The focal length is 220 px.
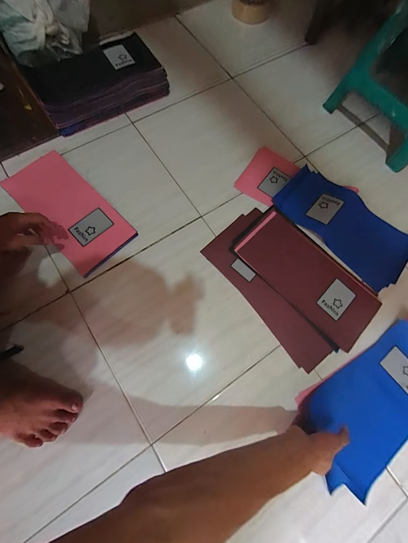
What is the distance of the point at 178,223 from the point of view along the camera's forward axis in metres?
0.624

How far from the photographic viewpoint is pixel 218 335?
546 mm

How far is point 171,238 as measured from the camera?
1.997 feet

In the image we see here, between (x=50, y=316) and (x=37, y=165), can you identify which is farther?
(x=37, y=165)

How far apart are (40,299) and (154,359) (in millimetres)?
318

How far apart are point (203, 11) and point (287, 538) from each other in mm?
1577

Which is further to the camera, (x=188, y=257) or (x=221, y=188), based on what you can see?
(x=221, y=188)

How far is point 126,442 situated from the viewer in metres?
0.473

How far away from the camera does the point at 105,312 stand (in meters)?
0.546

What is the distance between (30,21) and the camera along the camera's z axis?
0.581 metres

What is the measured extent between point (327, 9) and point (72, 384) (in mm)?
1328

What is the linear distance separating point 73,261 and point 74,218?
4.61 inches

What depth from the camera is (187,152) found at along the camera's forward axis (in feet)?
2.335

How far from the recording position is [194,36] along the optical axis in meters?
0.872

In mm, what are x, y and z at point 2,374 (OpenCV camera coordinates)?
(-428, 219, 468)

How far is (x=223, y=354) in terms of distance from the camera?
53.5 cm

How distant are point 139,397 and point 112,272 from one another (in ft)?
1.004

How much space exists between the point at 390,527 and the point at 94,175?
1.092m

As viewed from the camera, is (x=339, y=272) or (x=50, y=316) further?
(x=339, y=272)

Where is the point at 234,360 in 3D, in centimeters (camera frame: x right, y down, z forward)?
(7.3, 21.5, 53.2)

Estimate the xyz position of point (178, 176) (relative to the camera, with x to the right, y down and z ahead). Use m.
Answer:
(-0.078, -0.287, 0.666)
